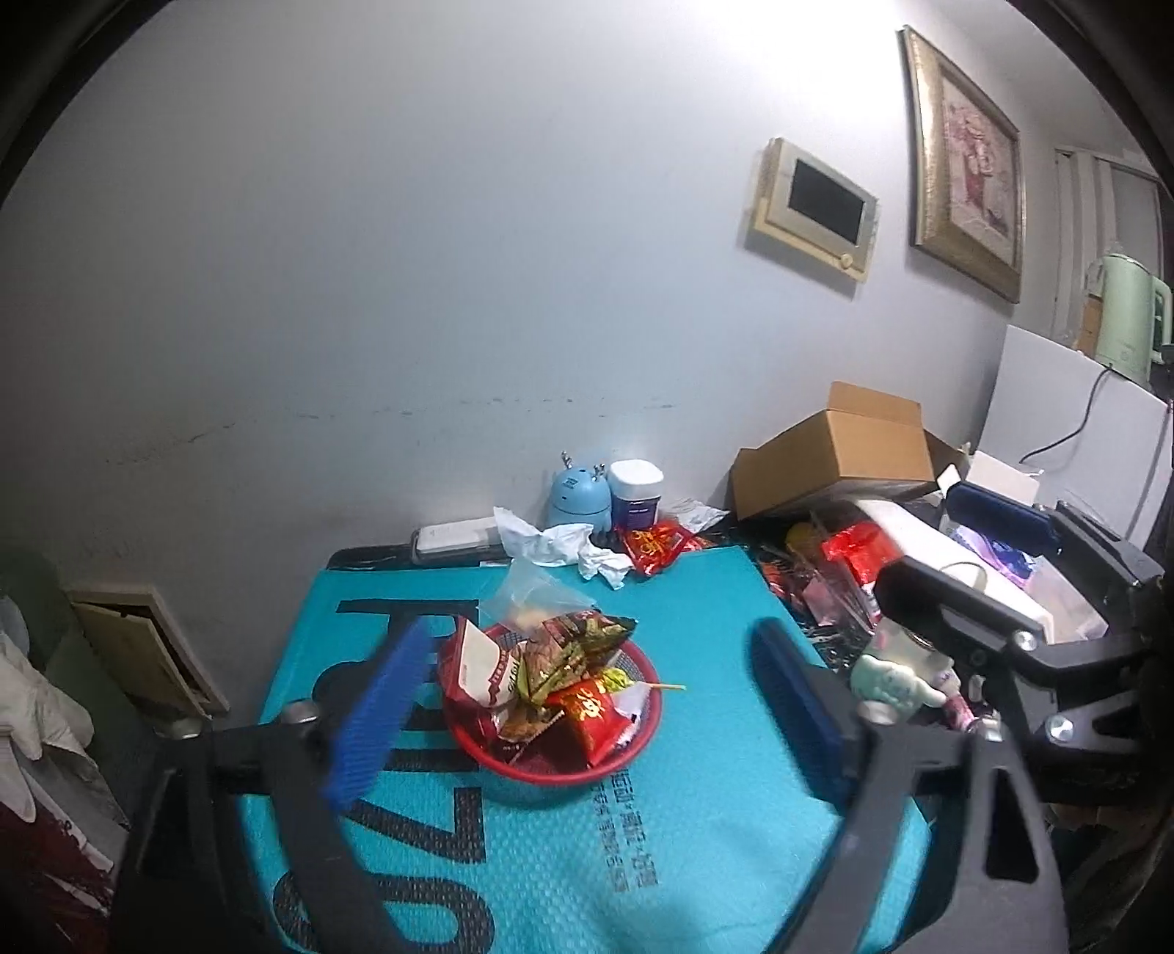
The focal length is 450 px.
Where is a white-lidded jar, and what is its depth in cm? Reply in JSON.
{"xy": [637, 481], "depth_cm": 59.4}
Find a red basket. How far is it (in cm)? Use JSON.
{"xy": [613, 763], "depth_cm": 28.5}
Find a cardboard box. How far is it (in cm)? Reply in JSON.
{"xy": [866, 445], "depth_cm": 49.1}
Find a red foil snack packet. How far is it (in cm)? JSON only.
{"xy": [588, 707], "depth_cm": 30.4}
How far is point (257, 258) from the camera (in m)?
0.39
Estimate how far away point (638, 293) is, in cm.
53.3
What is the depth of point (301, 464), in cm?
52.8
